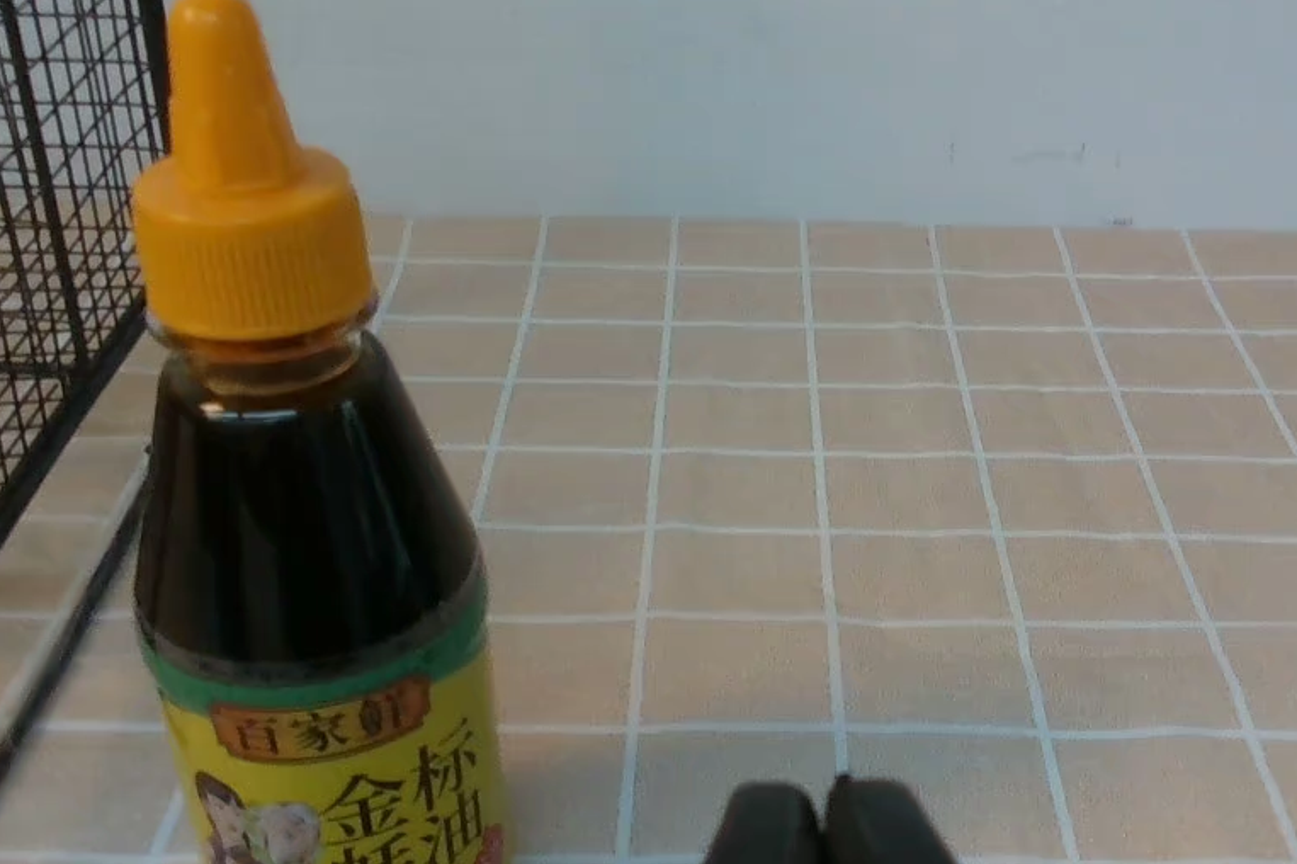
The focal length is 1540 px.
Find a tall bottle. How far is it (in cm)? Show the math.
Position in the image: (311, 594)
Endpoints: (142, 538), (438, 461)
Span in the image = √((438 - 142)² + (538 - 461)²) = 306 px
Real span ≈ 4.6 cm
Depth = focal length × real span / span in the image = 1540 × 4.6 / 306 = 23.2 cm
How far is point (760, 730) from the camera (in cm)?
36.3
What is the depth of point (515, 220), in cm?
59.4
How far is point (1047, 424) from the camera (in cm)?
48.0
